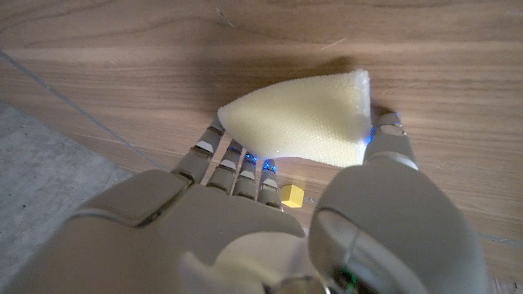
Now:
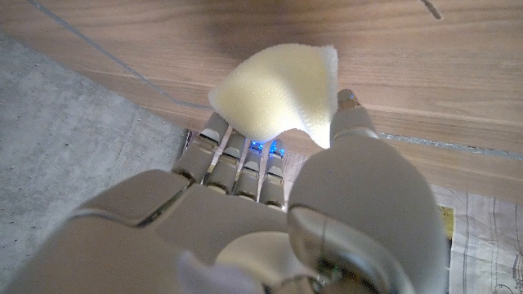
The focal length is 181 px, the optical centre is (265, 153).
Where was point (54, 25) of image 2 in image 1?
[55, 100]
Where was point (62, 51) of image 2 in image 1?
[54, 117]
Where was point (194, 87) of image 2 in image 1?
[178, 156]
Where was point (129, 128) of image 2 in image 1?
[102, 188]
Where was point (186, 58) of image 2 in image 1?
[173, 135]
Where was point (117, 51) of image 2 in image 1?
[109, 123]
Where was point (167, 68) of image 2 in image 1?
[154, 139]
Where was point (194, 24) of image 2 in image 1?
[183, 115]
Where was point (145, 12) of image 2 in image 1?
[143, 103]
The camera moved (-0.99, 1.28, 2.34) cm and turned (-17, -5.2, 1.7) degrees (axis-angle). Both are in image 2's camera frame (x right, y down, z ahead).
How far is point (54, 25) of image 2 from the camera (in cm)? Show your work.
In image 1: (55, 100)
Lens distortion: small, but non-square pixels can throw off triangulation
Depth ~ 23.4 cm
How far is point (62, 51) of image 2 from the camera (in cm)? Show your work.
In image 1: (54, 117)
Lens distortion: small, but non-square pixels can throw off triangulation
Depth ~ 30.6 cm
